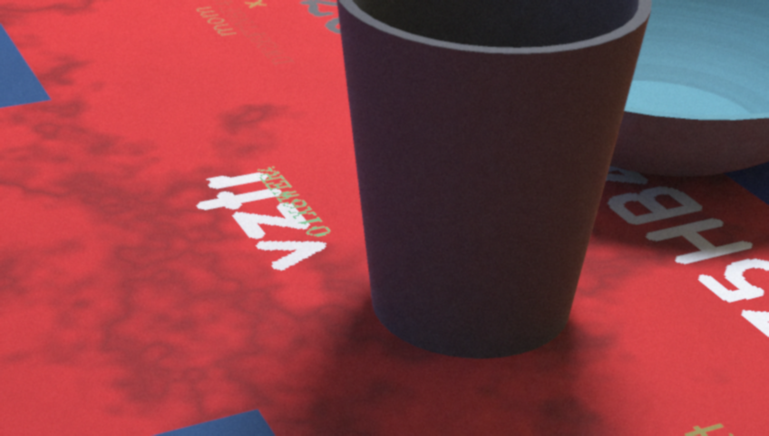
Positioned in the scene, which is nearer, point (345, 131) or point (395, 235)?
point (395, 235)

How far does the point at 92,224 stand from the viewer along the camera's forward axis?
1.445 feet

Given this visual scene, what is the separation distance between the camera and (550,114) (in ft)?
1.135

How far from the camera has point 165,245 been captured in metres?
0.431

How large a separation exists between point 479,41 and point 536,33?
0.051 feet

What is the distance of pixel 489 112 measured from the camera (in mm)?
343

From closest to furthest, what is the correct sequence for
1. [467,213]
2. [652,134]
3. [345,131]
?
[467,213] → [652,134] → [345,131]

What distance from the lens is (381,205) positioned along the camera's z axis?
374 millimetres

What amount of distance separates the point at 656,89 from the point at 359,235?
0.143 meters

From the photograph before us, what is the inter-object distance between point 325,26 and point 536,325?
0.226m

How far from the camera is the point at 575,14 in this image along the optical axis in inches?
15.53

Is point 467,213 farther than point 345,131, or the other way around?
point 345,131

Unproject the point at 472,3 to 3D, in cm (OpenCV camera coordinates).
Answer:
(2.3, -5.7, 40.3)

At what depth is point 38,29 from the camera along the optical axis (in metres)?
0.567

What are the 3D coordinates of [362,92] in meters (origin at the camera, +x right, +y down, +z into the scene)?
(-0.005, -0.030, 0.361)

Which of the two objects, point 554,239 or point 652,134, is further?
point 652,134

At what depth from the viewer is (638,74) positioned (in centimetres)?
53.5

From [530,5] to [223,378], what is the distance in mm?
126

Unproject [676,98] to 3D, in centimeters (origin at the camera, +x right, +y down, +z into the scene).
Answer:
(10.1, -4.1, 52.2)

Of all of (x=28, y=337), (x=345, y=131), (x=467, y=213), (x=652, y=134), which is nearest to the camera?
(x=467, y=213)

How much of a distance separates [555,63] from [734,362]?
4.03 inches

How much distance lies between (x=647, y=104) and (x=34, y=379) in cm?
24.1

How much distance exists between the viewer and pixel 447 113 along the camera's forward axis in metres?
0.345
